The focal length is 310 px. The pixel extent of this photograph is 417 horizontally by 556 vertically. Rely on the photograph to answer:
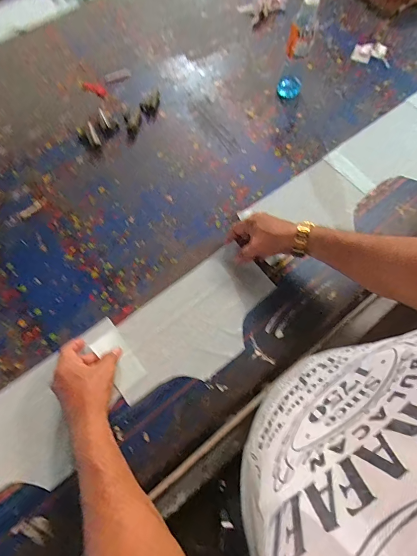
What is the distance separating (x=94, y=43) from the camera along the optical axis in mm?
846

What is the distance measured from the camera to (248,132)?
2.394ft

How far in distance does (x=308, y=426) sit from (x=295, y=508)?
0.246 feet

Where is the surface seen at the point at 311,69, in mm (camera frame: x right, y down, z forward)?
(260, -530, 787)

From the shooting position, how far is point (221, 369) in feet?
1.714

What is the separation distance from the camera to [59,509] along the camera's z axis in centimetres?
44.6

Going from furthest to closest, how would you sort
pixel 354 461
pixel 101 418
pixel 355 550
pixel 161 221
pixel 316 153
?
pixel 316 153, pixel 161 221, pixel 101 418, pixel 354 461, pixel 355 550

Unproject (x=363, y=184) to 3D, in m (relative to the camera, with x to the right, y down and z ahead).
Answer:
(0.342, -0.206, 0.685)

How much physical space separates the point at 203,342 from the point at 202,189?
32.3 centimetres

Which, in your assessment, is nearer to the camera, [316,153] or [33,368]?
[33,368]

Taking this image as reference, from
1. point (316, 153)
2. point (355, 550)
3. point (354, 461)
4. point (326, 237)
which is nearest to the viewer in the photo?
point (355, 550)

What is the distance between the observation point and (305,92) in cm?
75.2

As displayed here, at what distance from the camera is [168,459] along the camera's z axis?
48.5 centimetres

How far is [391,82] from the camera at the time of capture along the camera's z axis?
2.564 ft

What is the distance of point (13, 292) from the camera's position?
567 millimetres

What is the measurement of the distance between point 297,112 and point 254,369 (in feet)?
1.996

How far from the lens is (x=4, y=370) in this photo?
51.6 centimetres

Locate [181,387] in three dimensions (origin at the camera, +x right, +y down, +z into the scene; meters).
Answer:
(-0.044, 0.180, 0.510)

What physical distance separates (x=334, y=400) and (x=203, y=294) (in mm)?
307

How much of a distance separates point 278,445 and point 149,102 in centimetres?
76.1

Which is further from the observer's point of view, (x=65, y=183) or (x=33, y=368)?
(x=65, y=183)

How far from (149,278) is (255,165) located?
13.52 inches

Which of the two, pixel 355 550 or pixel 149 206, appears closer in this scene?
pixel 355 550
